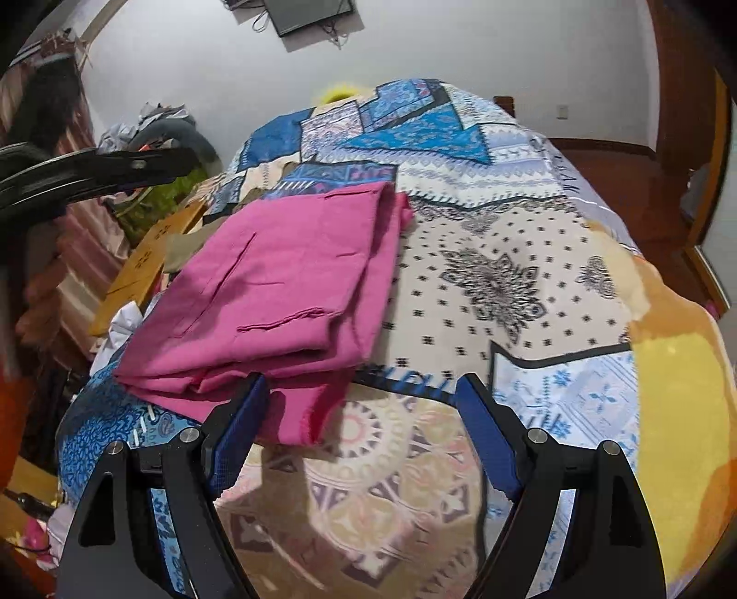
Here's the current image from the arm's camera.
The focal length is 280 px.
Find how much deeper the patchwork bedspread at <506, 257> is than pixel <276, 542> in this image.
About 17.1 centimetres further away.
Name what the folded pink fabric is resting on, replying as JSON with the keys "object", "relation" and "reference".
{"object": "folded pink fabric", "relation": "on", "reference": "patchwork bedspread"}
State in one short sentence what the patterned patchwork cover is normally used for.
It is normally used to cover a bed.
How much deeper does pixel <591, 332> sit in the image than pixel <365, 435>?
Estimated 4.1 centimetres.
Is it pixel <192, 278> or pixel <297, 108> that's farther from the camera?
I'd go with pixel <297, 108>.
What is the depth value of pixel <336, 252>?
Depth: 17.0 centimetres.
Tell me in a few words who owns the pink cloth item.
Can't tell from the photo.
